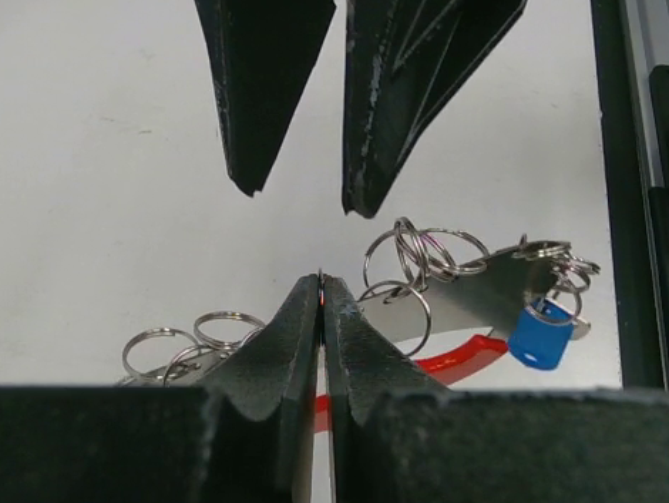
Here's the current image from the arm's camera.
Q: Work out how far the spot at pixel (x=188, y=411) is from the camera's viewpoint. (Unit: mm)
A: The depth is 34 mm.
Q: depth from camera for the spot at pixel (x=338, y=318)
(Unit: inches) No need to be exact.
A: That's 4 in.
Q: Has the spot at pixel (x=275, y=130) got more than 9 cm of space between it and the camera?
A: Yes.
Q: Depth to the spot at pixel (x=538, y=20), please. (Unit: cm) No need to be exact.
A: About 57 cm.
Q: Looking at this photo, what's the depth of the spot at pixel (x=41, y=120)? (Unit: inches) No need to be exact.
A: 21 in.
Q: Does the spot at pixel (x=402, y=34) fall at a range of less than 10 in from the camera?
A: Yes.
